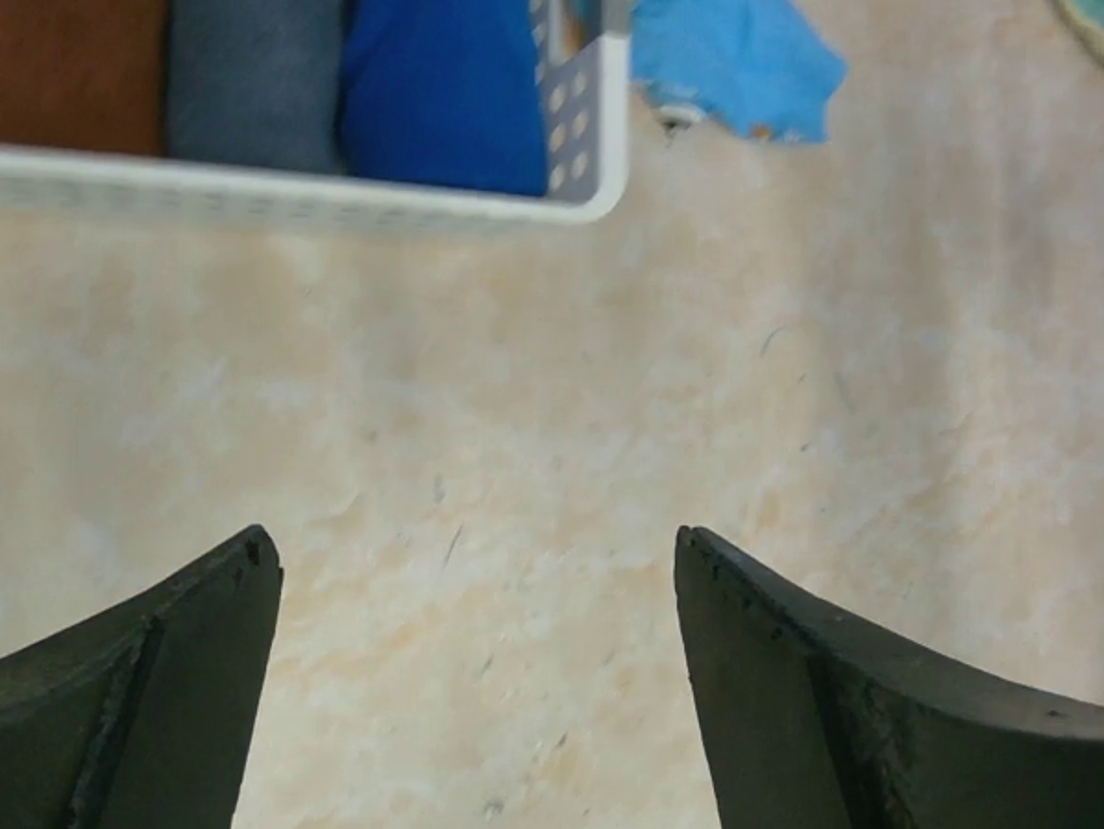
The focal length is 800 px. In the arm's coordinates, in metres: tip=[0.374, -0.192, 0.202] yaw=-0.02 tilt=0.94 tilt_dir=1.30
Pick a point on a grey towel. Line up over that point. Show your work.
Grey towel: pixel (252, 47)
Going straight down, the gripper lands at: (330, 505)
Offset right in the picture ~ -0.036 m
Offset up in the picture ~ 0.147 m
Picture right, in the arm's axes = (cos(yaw), sin(yaw)) = (cos(-0.02), sin(-0.02)) = (1.000, -0.020)
Picture up, in the arm's axes = (-sin(yaw), cos(yaw)) = (0.020, 1.000)
Move = offset right * picture right + offset up * picture up = -0.036 * (1.000, -0.020) + 0.147 * (0.020, 1.000) = (-0.033, 0.148) m
New position = tip + move = (0.374, -0.192) + (-0.033, 0.148) = (0.341, -0.044) m
Length of the move = sqrt((-0.033)**2 + 0.148**2) = 0.152 m
Already lined up (within 0.02 m)? 0.152 >= 0.02, so no
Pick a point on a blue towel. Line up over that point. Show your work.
Blue towel: pixel (442, 111)
Going straight down, the gripper lands at: (330, 505)
Offset right in the picture ~ 0.026 m
Offset up in the picture ~ 0.136 m
Picture right, in the arm's axes = (cos(yaw), sin(yaw)) = (cos(-0.02), sin(-0.02)) = (1.000, -0.020)
Picture up, in the arm's axes = (-sin(yaw), cos(yaw)) = (0.020, 1.000)
Move = offset right * picture right + offset up * picture up = 0.026 * (1.000, -0.020) + 0.136 * (0.020, 1.000) = (0.029, 0.135) m
New position = tip + move = (0.374, -0.192) + (0.029, 0.135) = (0.403, -0.057) m
Length of the move = sqrt(0.029**2 + 0.135**2) = 0.138 m
Already lined up (within 0.02 m)? 0.138 >= 0.02, so no
